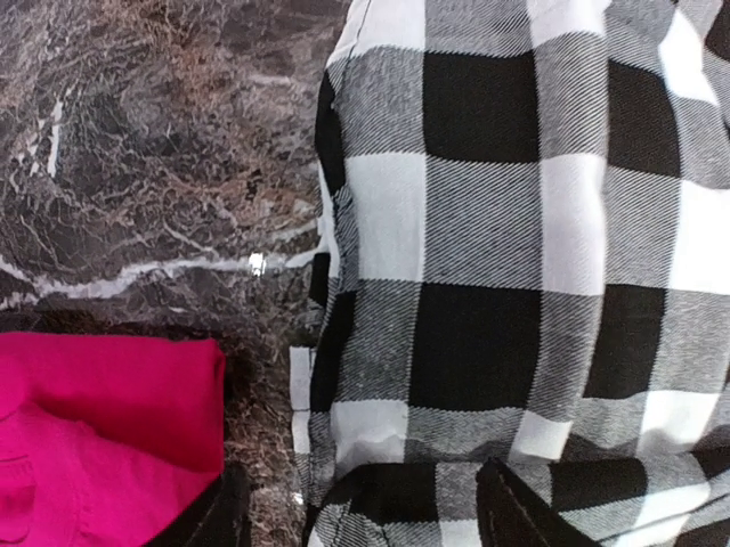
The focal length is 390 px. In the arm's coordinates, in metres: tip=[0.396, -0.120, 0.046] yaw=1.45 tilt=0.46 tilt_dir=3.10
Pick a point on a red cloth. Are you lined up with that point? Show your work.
Red cloth: pixel (112, 418)
Spot straight below the gripper: (367, 445)
Gap right in the picture ≈ -0.077 m
Gap up in the picture ≈ 0.012 m
Picture right, in the arm's axes = (cos(yaw), sin(yaw)) = (cos(1.45), sin(1.45)) = (0.121, 0.993)
Picture up, in the arm's axes = (-sin(yaw), cos(yaw)) = (-0.993, 0.121)
Move = gap right × picture right + gap up × picture up = -0.077 × (0.121, 0.993) + 0.012 × (-0.993, 0.121) = (-0.021, -0.075) m
New position = tip + move = (0.396, -0.120) + (-0.021, -0.075) = (0.375, -0.195) m
Length of the move = √((-0.021)² + (-0.075)²) = 0.078 m
Lined up (within 0.02 m)? 0.078 ≥ 0.02, so no
